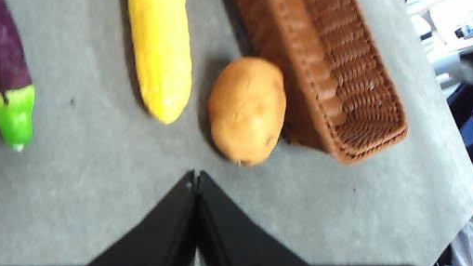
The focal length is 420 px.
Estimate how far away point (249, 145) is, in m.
0.321
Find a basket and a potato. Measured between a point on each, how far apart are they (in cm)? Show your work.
Basket: at (298, 6), depth ≈ 53.9 cm
Potato: at (247, 99), depth ≈ 32.4 cm
Difference across the image ≈ 14.9 cm
Depth difference = 53.9 - 32.4 = 21.5 cm
Distance = √(difference across the image² + depth difference²) = √(14.9² + 21.5²) = 26.2 cm
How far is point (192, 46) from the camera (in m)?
0.375
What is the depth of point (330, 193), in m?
0.443
